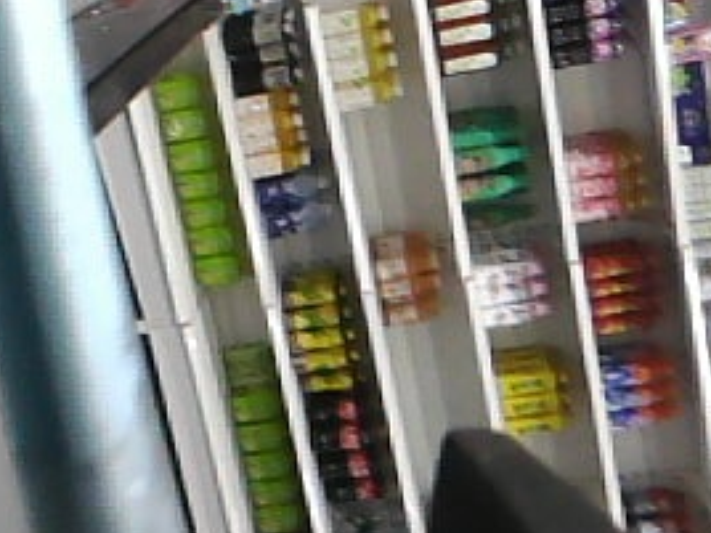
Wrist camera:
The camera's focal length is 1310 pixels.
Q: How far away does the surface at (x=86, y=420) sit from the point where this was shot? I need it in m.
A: 0.094 m
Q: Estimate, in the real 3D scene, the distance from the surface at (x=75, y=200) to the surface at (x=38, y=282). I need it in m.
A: 0.006 m
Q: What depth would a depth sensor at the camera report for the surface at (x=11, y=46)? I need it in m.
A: 0.087 m
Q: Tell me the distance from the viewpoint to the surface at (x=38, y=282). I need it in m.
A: 0.091 m
